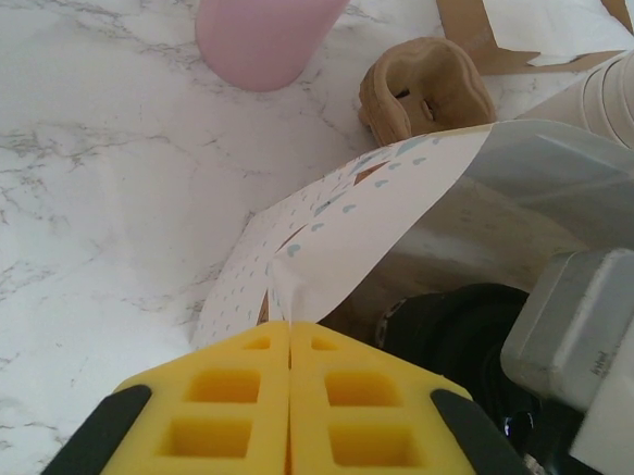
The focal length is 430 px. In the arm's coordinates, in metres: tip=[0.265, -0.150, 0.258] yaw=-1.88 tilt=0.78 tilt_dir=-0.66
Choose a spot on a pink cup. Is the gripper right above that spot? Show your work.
Pink cup: at (271, 7)
Going straight down, the gripper lands at: (187, 314)
Error right in the image ≈ 0.028 m
Error up in the image ≈ 0.194 m
Image right, in the arm's axes = (cos(yaw), sin(yaw)) = (cos(-1.88), sin(-1.88)) = (-0.304, -0.953)
Image up, in the arm's axes = (-sin(yaw), cos(yaw)) = (0.953, -0.304)
Move = error right × image right + error up × image up = 0.028 × (-0.304, -0.953) + 0.194 × (0.953, -0.304) = (0.176, -0.086) m
Goal = tip + move = (0.265, -0.150) + (0.176, -0.086) = (0.441, -0.236) m
Length of the move = √(0.176² + (-0.086)²) = 0.196 m
Lined up (within 0.02 m)? 0.196 ≥ 0.02, so no
